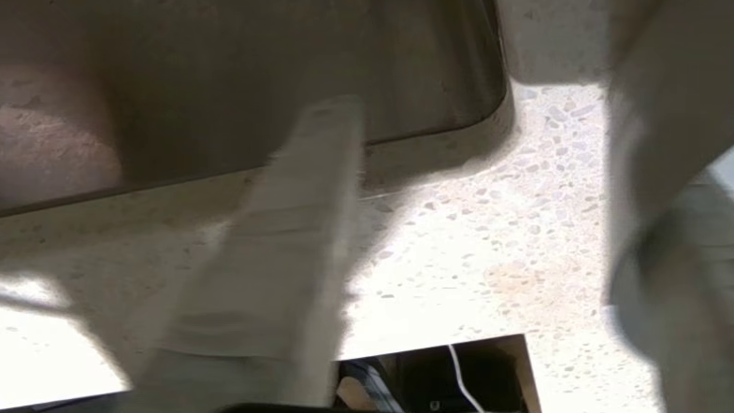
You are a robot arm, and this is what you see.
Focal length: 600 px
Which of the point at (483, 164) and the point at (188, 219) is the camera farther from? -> the point at (188, 219)
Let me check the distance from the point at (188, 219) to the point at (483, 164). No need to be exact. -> 86 mm
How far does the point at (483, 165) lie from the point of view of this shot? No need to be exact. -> 154 mm
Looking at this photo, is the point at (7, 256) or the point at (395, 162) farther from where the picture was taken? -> the point at (7, 256)
